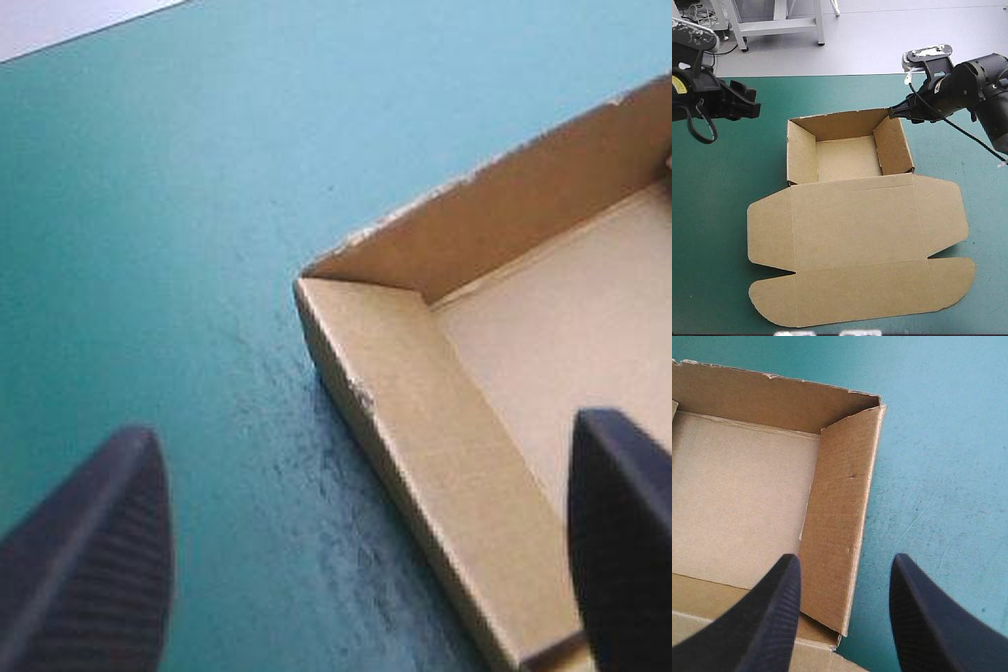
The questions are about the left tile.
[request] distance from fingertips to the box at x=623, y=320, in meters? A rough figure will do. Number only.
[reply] 0.43
